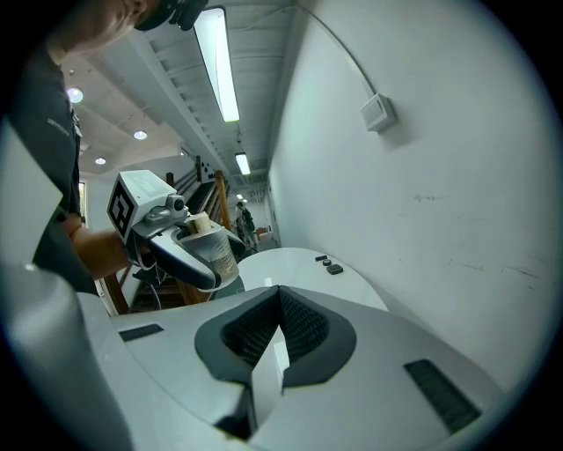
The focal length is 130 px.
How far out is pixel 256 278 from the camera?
71.1 centimetres

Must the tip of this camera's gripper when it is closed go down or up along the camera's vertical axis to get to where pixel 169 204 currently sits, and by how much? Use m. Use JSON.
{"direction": "up", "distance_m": 0.080}

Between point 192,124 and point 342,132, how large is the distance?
1.873 metres

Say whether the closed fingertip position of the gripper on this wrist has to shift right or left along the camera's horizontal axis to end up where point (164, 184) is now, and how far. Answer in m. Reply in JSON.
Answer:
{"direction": "left", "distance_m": 0.179}

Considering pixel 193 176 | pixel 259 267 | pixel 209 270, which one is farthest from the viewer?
pixel 193 176

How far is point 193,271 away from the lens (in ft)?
0.364

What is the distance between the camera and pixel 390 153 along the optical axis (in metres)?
0.310

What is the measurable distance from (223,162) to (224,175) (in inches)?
22.45

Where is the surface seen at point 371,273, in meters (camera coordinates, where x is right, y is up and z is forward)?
(0.376, -0.210, 0.478)

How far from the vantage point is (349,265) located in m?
0.639

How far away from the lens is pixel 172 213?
6.20 inches

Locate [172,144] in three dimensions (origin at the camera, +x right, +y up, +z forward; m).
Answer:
(-3.756, 2.704, 3.402)

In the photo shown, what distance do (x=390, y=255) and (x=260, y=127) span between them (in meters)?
2.481

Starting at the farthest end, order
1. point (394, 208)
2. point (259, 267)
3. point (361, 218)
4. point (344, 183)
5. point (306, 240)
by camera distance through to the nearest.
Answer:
point (306, 240) → point (259, 267) → point (344, 183) → point (361, 218) → point (394, 208)

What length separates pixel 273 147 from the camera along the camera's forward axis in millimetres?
2242

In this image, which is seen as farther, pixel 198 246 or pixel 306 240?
pixel 306 240

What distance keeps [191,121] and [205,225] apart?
2.027 meters

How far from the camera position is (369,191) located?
440 mm

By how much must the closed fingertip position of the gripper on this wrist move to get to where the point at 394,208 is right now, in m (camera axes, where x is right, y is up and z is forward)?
(0.358, 0.101, 0.236)

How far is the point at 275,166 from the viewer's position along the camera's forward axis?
2.308 m

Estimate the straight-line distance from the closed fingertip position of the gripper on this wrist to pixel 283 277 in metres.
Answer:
0.624

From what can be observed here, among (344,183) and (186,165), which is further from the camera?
(186,165)

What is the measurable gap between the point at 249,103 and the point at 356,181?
1.836 m

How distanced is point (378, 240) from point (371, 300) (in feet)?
0.718

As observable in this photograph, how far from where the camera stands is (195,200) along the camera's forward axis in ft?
12.519

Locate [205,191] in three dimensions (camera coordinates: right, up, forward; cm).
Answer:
(-278.4, 116.1, 437.0)
